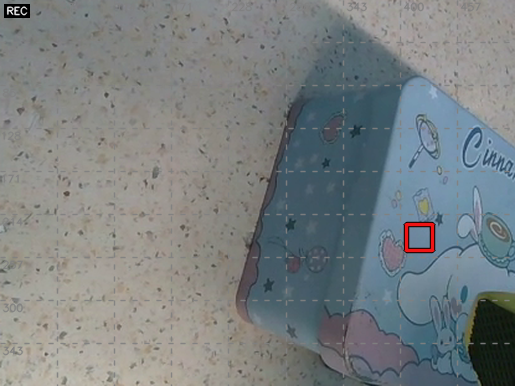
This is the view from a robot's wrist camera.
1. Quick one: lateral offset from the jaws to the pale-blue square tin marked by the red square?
3.2 inches to the right
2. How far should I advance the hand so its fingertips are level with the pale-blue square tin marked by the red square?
about 3.9 inches
